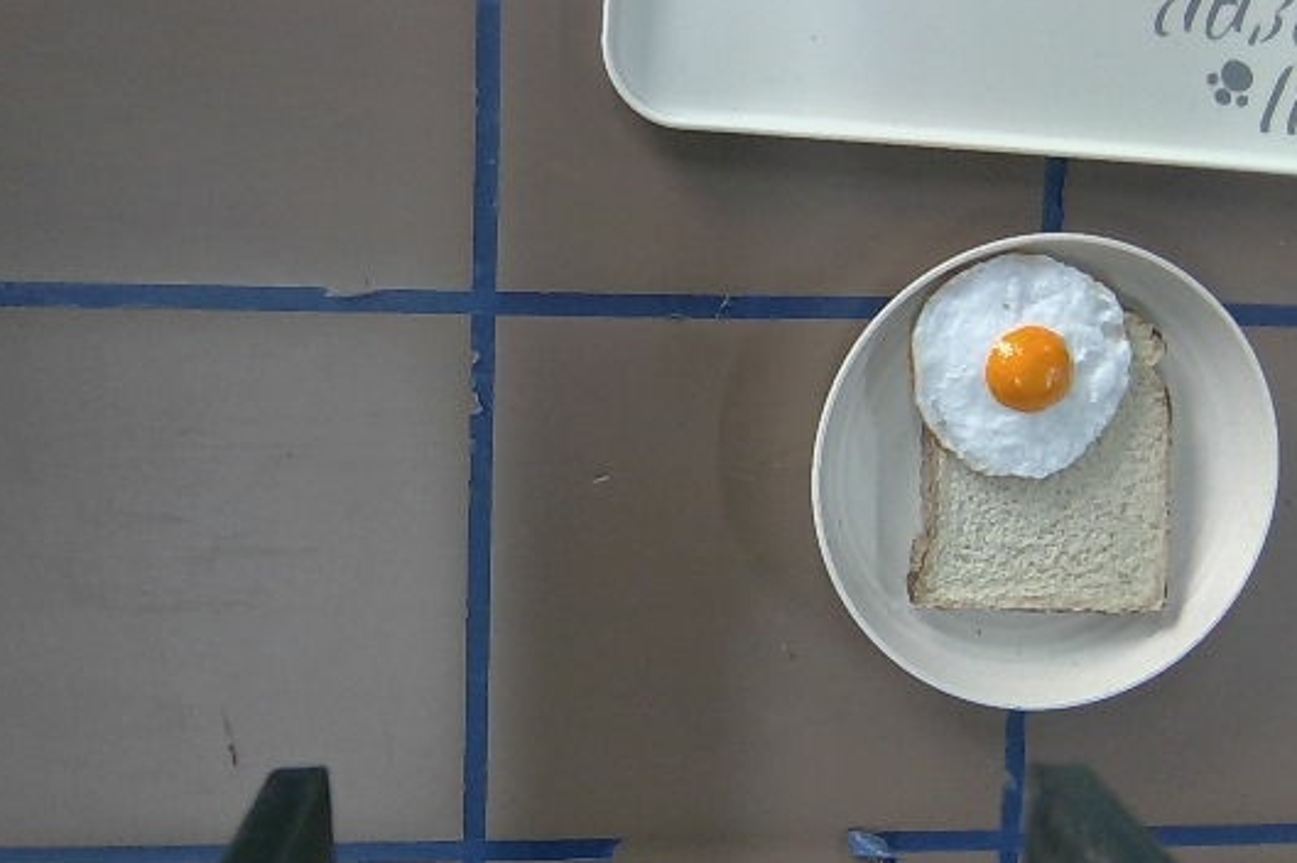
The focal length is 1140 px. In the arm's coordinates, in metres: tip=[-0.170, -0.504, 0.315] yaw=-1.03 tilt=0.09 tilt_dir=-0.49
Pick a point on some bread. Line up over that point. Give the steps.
Bread: pixel (1072, 540)
Going straight down, the gripper lands at: (555, 475)
Error right in the picture ≈ 0.216 m
Error up in the picture ≈ -0.031 m
Picture right, in the arm's axes = (cos(yaw), sin(yaw)) = (cos(-1.03), sin(-1.03)) = (0.515, -0.857)
Picture up, in the arm's axes = (-sin(yaw), cos(yaw)) = (0.857, 0.515)
Move = error right × picture right + error up × picture up = 0.216 × (0.515, -0.857) + (-0.031) × (0.857, 0.515) = (0.085, -0.201) m
Target = tip + move = (-0.170, -0.504) + (0.085, -0.201) = (-0.085, -0.705) m
Length of the move = √(0.085² + (-0.201)²) = 0.218 m
Lined up already (within 0.02 m)? 0.218 ≥ 0.02, so no
